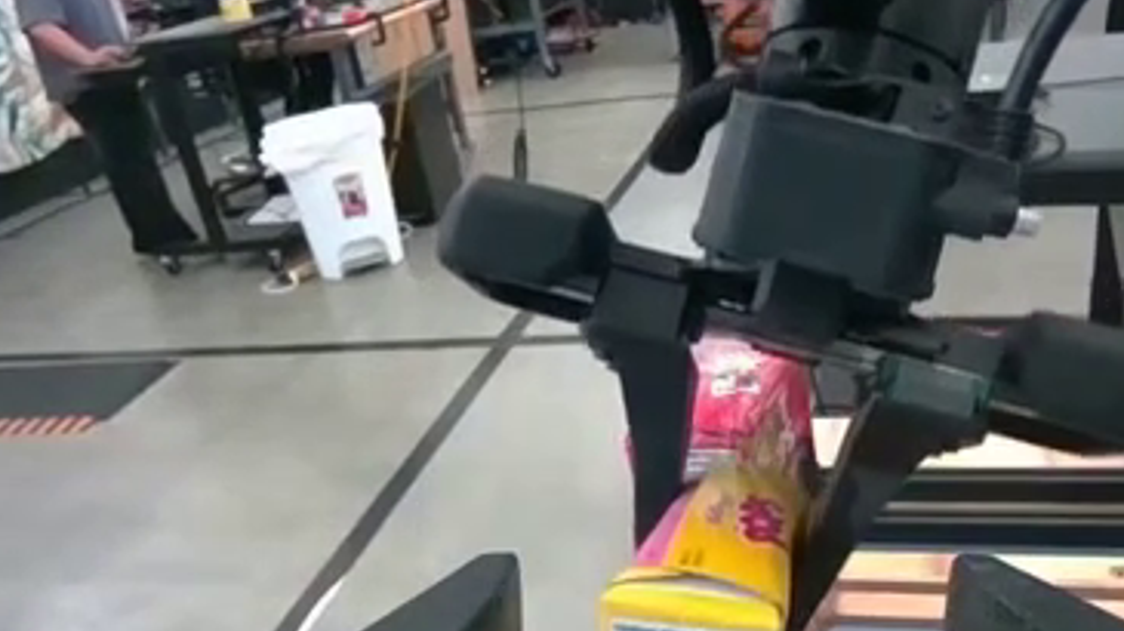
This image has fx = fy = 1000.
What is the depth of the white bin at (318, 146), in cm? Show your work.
True span: about 63.5 cm
Opposite edges: (315, 111), (352, 270)
Span in the image = sqrt((352 - 315)^2 + (270 - 111)^2) = 163 px
Depth = focal length * true span / span in the image = 1000 * 63.5 / 163 = 389.6 cm
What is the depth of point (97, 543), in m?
2.557
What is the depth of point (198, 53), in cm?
401.3
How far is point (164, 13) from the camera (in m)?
4.048
